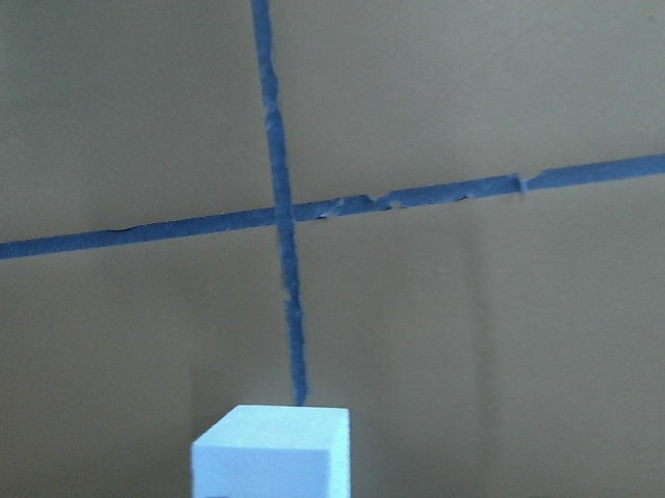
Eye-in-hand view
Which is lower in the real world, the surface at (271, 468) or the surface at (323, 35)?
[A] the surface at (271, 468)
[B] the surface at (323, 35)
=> B
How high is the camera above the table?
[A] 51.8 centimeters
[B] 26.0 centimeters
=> B
